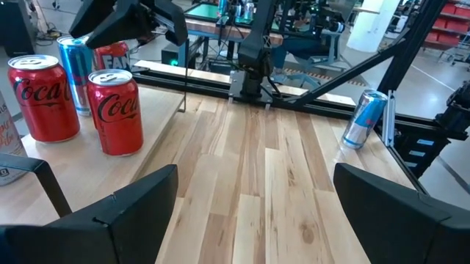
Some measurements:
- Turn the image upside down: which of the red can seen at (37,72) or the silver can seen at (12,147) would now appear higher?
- The silver can
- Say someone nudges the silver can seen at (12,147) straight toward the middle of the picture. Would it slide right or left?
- Right
